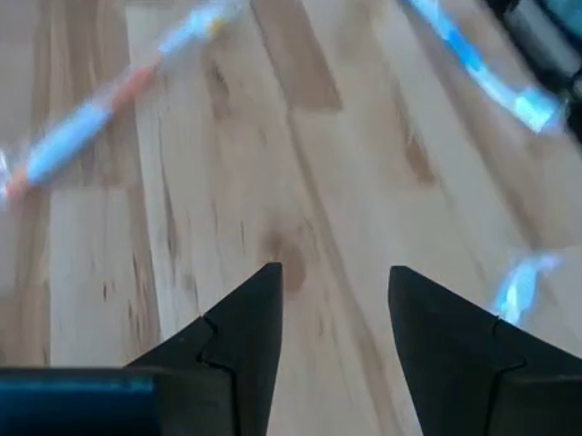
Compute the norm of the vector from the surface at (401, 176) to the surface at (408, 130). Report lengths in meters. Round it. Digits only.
0.04

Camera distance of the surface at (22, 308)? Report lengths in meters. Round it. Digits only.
0.18

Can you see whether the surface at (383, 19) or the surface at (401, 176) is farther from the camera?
surface at (383, 19)

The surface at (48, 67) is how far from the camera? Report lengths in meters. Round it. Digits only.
0.25

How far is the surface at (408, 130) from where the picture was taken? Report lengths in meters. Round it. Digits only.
0.28

